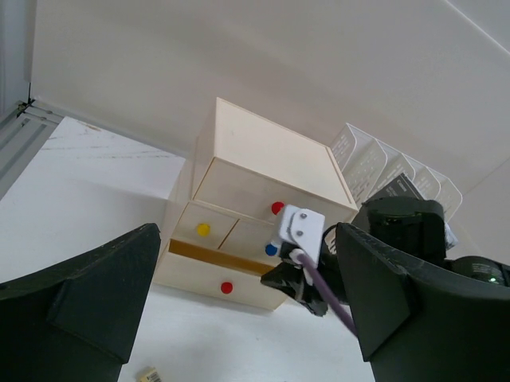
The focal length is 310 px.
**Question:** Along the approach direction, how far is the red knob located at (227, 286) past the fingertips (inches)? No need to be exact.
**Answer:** 5 inches

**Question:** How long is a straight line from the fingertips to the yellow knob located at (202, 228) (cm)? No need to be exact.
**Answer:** 31 centimeters

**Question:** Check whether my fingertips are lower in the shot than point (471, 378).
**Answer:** Nope

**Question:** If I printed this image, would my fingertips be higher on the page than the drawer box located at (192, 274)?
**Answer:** Yep

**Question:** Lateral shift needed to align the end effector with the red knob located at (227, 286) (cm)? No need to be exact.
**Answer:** Left: 4 centimeters

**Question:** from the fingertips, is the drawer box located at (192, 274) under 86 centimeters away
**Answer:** Yep

